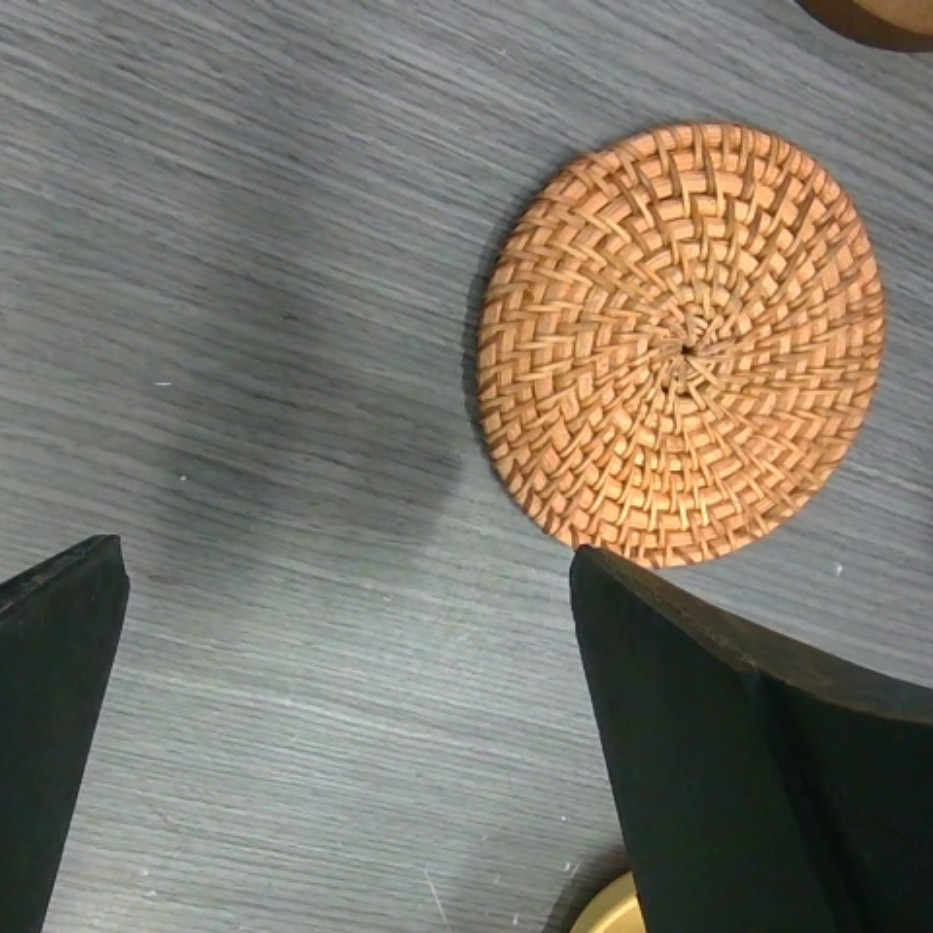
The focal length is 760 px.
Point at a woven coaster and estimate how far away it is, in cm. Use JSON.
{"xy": [683, 325], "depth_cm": 18.1}
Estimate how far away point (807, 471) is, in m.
0.195
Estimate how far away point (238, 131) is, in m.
0.160
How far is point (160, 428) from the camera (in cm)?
17.1
